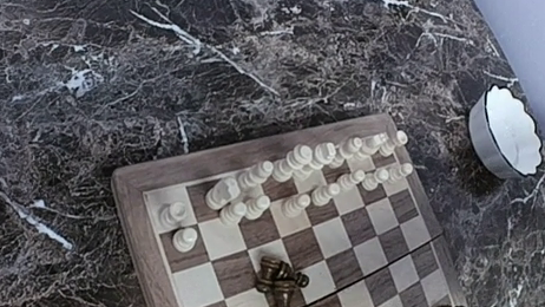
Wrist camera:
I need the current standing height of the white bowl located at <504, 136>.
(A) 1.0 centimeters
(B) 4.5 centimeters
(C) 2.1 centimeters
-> B
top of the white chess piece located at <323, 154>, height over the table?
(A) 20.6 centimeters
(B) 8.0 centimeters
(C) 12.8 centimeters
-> B
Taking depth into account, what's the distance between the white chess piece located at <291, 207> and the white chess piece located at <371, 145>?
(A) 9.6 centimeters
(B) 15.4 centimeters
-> A
